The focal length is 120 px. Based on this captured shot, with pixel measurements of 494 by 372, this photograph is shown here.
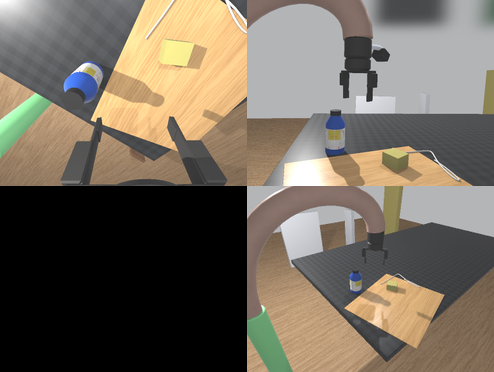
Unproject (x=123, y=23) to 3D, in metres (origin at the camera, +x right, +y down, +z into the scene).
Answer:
(0.000, -0.129, 0.228)

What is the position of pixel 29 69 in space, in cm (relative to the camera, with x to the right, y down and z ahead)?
(-20.7, -5.3, 27.0)

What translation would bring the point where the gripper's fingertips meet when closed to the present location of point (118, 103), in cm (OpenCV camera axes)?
(-2.7, -0.7, 17.1)

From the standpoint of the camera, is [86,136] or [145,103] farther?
[86,136]

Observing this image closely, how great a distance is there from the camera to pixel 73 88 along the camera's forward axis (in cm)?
17.2

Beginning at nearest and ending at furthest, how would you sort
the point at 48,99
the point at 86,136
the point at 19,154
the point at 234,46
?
1. the point at 234,46
2. the point at 48,99
3. the point at 86,136
4. the point at 19,154

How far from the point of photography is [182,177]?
216.5cm

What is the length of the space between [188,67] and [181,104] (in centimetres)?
9.6

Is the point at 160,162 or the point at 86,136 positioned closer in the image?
the point at 86,136

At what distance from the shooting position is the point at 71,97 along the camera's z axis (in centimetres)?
16.8

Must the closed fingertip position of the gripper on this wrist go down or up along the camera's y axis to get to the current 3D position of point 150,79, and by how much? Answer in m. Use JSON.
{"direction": "up", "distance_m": 0.064}

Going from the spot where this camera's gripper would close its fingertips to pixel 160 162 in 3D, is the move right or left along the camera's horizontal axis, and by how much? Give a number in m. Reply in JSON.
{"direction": "right", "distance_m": 0.587}

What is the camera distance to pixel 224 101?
1.000 ft

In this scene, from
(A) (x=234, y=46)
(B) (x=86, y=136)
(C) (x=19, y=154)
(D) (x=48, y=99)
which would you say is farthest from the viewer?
(C) (x=19, y=154)

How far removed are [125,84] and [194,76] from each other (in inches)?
6.11

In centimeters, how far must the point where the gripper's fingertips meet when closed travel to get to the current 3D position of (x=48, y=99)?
26.2

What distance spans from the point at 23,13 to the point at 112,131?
1.065 ft

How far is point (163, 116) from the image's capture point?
327 mm

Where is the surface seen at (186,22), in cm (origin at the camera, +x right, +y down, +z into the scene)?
(11.4, -12.9, 22.5)

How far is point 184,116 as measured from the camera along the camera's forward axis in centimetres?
32.7

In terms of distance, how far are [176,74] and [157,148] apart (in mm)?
248

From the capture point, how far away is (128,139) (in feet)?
1.225

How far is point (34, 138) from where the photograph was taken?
1.718m

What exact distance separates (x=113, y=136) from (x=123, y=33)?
11.02 inches

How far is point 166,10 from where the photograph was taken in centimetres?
21.3

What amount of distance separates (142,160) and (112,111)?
1.370 m

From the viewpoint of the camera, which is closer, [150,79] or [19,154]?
[150,79]
